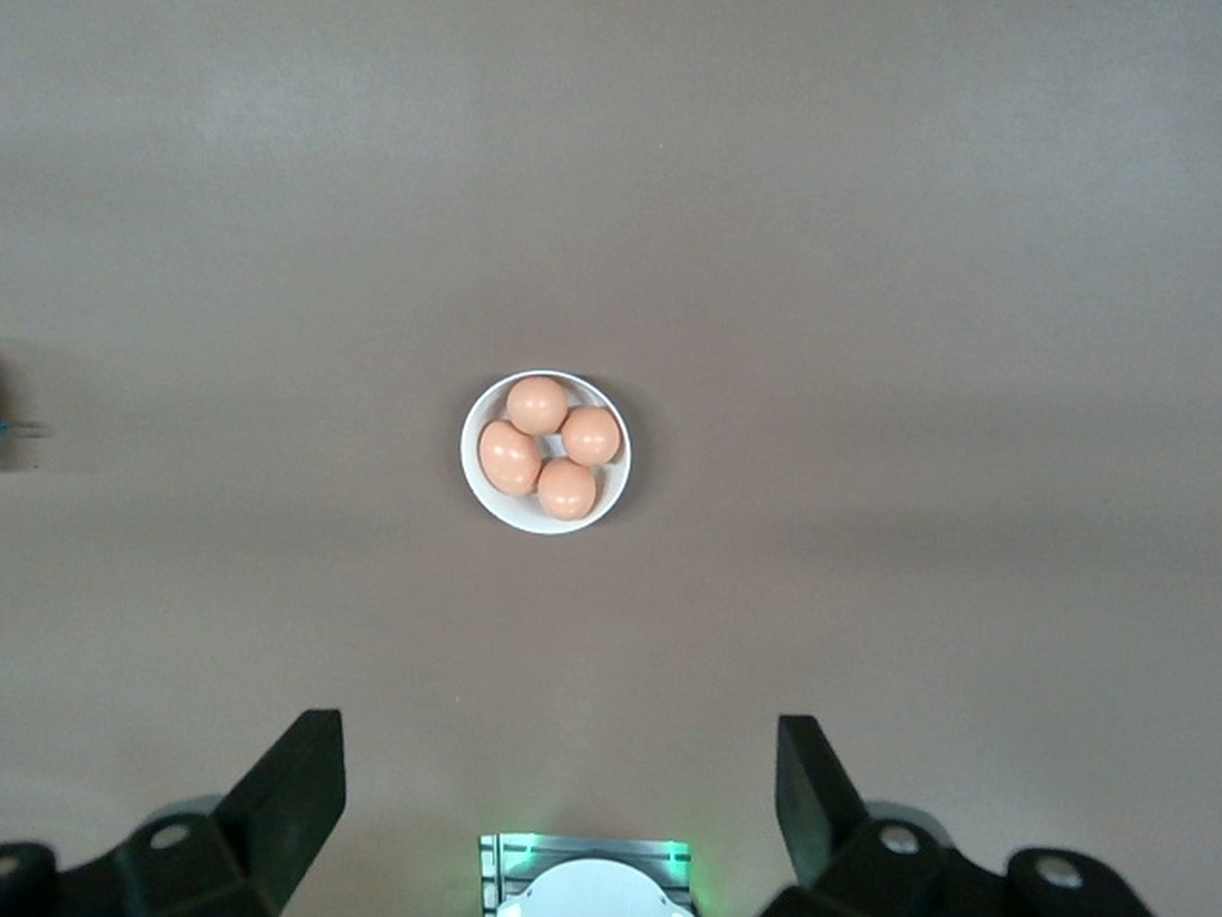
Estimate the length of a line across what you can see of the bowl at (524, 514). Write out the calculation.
Physical size ≈ 12.2 cm
Edge pixels: (461, 452), (631, 452)
Size in pixels = 631 − 461 = 170 px
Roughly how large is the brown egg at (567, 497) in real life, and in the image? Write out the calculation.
Physical size ≈ 4.3 cm
Edge pixels: (567, 459), (567, 520)
Size in pixels = 520 − 459 = 61 px
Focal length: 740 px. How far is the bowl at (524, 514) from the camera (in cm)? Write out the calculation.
Distance from the camera = focal length × physical size ÷ size in pixels = 740 × 12.2 ÷ 170 = 53.1 cm
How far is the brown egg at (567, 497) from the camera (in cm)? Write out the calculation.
Distance from the camera = focal length × physical size ÷ size in pixels = 740 × 4.3 ÷ 61 = 52.2 cm
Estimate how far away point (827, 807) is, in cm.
11.4
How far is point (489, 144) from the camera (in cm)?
50.2
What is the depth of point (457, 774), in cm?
66.5
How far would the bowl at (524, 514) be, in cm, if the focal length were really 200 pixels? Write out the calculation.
Distance from the camera = focal length × physical size ÷ size in pixels = 200 × 12.2 ÷ 170 = 14.4 cm
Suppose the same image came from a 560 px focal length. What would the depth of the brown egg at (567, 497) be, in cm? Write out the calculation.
Distance from the camera = focal length × physical size ÷ size in pixels = 560 × 4.3 ÷ 61 = 39.5 cm
